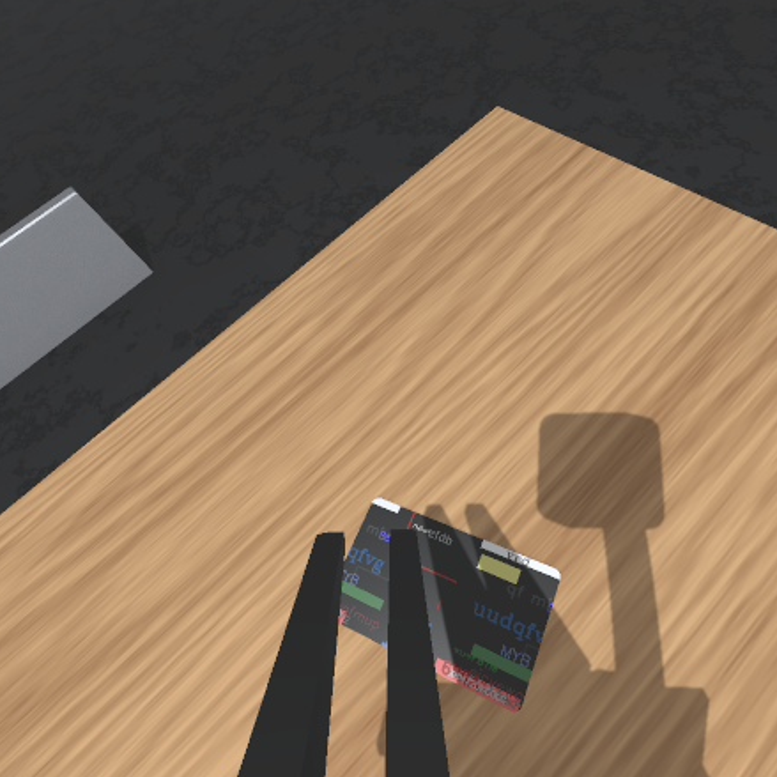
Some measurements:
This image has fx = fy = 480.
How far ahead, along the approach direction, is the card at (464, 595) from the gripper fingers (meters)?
The approach depth from the fingertips to the card at (464, 595) is about 0.041 meters.

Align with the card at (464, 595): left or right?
To line up with the card at (464, 595), the gripper must shift right.

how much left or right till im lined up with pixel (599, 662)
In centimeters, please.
Seen from the wrist camera, pixel (599, 662) is offset from the fingertips by 8.1 centimeters right.

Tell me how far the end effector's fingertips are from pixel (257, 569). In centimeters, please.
The Euclidean distance from the gripper fingertips to pixel (257, 569) is 11.6 centimeters.

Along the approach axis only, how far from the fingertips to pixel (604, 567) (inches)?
Ignoring sideways offset, pixel (604, 567) is ahead of the fingertips along the gripper's axis by 1.6 inches.

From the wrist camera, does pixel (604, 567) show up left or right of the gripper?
Aligning the TCP with pixel (604, 567) requires a shift to the right.

